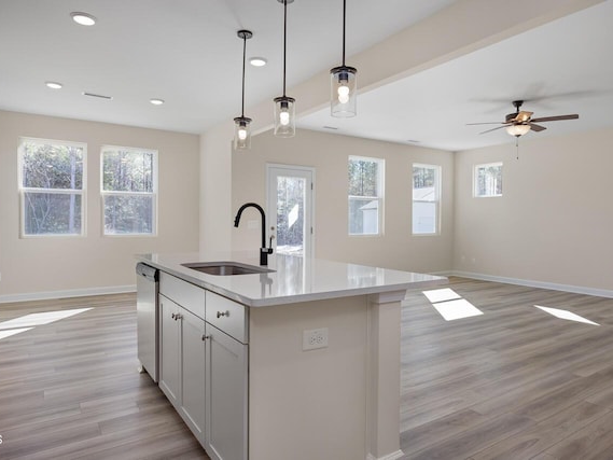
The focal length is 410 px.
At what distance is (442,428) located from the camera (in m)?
2.30

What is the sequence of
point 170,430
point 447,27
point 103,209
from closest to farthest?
point 170,430 < point 447,27 < point 103,209

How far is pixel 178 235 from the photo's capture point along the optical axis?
6.84 m

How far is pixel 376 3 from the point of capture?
2.79 meters

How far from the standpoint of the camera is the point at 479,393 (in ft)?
9.03

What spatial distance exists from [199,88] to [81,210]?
2924mm

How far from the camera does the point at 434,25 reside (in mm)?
2925

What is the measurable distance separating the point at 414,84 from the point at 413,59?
4.64 feet

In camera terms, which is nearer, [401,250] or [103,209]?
[103,209]

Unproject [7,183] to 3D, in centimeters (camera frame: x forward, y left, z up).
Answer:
(557, 407, 63)

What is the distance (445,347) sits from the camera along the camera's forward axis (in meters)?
3.74

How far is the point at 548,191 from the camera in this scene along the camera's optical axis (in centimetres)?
705

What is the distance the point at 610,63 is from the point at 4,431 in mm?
5432

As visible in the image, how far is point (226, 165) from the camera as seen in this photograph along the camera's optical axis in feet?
20.0

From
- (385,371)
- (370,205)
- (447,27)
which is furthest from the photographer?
(370,205)

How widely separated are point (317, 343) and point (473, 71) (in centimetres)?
349

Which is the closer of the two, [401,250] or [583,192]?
[583,192]

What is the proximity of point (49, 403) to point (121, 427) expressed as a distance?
66cm

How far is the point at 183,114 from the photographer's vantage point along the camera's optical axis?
224 inches

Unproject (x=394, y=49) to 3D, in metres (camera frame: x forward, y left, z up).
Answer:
(3.27, -0.71, 1.46)

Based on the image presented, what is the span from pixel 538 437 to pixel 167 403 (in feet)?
7.17

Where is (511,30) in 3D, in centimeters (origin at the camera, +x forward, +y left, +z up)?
(245, -124, 121)

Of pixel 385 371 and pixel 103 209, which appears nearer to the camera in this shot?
pixel 385 371
